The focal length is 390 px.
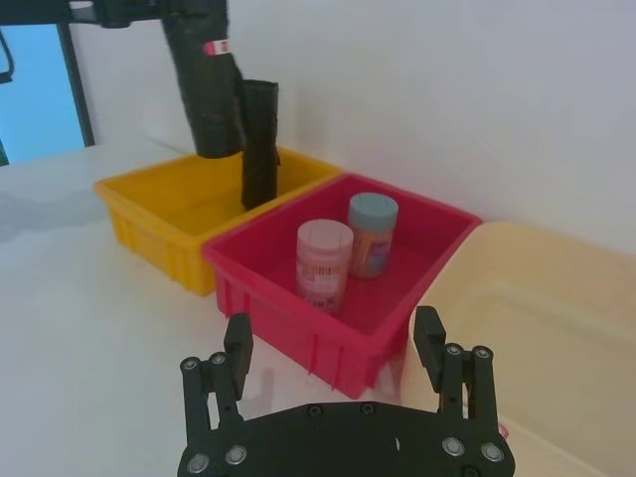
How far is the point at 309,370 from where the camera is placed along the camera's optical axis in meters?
0.307

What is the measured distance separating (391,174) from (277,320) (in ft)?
0.810

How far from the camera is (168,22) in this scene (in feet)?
0.929

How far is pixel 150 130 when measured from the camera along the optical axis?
727 mm

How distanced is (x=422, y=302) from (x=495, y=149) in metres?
0.204

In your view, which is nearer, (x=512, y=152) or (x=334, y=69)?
(x=512, y=152)

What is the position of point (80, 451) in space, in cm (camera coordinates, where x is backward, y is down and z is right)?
(-25.5, 14.1, -15.8)

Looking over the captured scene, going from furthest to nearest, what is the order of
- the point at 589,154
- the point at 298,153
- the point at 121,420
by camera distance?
the point at 298,153
the point at 589,154
the point at 121,420

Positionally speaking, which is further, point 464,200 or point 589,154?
point 464,200

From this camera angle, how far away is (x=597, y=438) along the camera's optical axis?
0.935 feet

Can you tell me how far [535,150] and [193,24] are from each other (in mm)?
322

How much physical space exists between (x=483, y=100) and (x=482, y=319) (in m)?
0.215

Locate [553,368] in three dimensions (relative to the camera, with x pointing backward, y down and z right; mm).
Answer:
(-335, 112, 202)

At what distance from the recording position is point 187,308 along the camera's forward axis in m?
0.363

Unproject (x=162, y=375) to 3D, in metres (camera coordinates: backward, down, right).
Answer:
(-0.305, 0.107, -0.124)

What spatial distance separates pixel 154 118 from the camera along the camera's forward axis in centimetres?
70.9

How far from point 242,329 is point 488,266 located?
0.328 meters

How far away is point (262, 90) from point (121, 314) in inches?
10.63

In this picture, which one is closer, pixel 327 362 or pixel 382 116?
pixel 327 362

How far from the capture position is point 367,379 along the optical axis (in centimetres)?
28.8

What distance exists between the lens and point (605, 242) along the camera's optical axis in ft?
1.190

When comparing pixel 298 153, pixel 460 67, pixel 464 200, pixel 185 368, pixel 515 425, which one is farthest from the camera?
pixel 298 153

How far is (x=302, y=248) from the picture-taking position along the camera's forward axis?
0.331m
